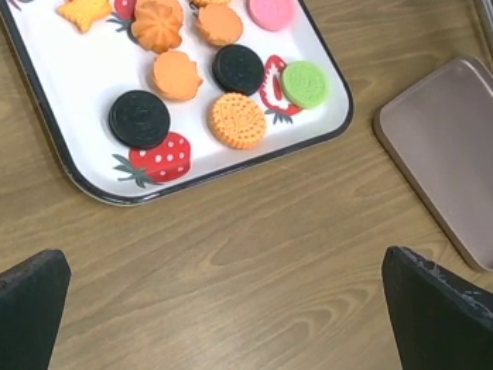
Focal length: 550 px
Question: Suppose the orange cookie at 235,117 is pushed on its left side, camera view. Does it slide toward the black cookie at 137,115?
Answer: no

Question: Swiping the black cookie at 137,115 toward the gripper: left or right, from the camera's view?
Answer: right

